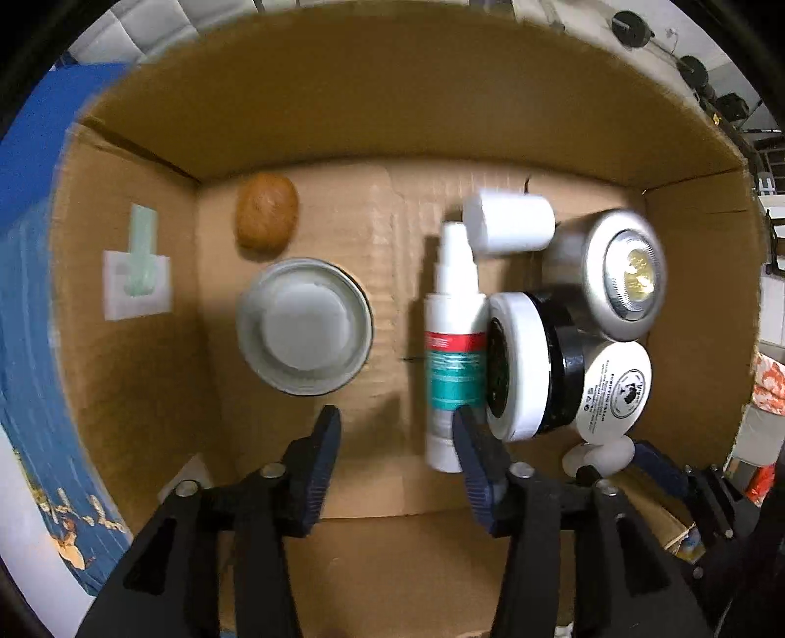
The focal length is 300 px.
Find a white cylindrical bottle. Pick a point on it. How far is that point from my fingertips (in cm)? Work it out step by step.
Where the fingertips would meet: at (393, 410), depth ≈ 13.1 cm
White cylindrical bottle: at (456, 311), depth ≈ 12.7 cm
Forward = object depth - fingertip depth = 12.7 - 13.1 = -0.4 cm
Right of the fingertips ≈ 2.7 cm
Down from the fingertips ≈ -4.4 cm
Distance = √(forward² + right² + down²) = √((-0.4)² + 2.7² + (-4.4)²) = 5.2 cm
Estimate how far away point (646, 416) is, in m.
0.17
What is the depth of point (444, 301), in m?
0.13
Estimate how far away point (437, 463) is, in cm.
14.3
